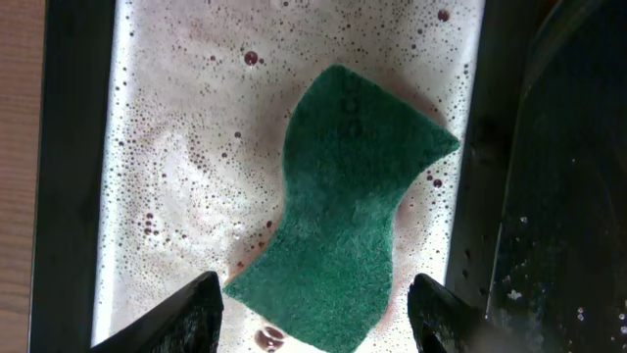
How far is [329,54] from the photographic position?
0.499 feet

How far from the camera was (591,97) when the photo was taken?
0.530 ft

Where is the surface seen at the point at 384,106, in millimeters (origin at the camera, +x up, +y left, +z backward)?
(29, -28, -129)

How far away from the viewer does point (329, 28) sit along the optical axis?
151 millimetres

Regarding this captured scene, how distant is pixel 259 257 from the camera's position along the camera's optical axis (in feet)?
0.463

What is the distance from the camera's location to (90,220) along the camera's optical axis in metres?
0.150

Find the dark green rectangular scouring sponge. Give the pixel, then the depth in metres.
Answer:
[342, 226], 0.137 metres

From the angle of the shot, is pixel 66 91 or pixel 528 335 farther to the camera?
pixel 528 335

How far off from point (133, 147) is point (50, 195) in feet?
0.127

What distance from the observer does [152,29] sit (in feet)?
0.490

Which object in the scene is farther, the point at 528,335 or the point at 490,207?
the point at 528,335

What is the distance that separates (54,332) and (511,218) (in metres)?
0.223

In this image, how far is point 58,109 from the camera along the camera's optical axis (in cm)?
12.7

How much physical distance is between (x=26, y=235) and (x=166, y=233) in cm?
7.8

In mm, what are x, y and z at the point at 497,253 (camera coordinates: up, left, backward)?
(-33, -79, -138)

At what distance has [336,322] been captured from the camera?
13.9 cm

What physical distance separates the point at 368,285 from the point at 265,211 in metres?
0.059
